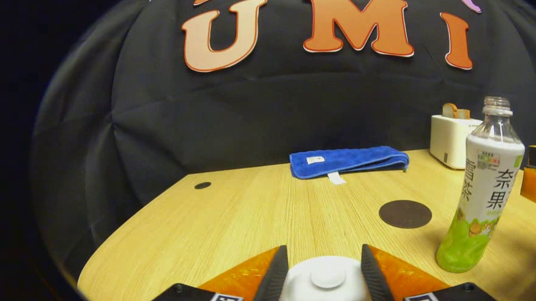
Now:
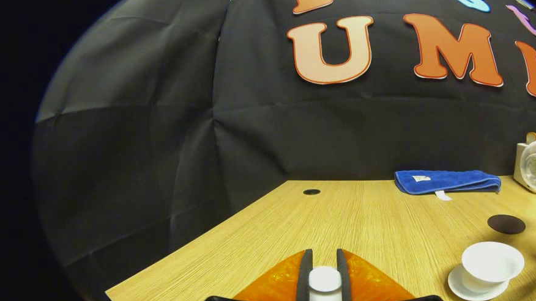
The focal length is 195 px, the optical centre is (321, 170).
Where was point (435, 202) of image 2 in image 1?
[324, 187]
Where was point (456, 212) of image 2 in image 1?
[343, 199]
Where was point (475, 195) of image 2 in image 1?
[375, 174]
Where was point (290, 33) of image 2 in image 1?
[184, 25]
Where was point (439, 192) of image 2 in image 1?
[332, 174]
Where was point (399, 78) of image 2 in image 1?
[288, 55]
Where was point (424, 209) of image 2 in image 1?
[307, 197]
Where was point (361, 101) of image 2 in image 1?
[244, 84]
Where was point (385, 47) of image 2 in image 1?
[275, 26]
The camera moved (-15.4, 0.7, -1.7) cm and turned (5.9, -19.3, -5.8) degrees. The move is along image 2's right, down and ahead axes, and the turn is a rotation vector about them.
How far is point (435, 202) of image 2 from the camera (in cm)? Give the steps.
In image 1: (324, 187)
Lens distortion: too large to triangulate
Depth ≈ 46.6 cm
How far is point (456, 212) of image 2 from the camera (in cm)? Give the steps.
In image 1: (343, 199)
Lens distortion: too large to triangulate
Depth ≈ 38.0 cm
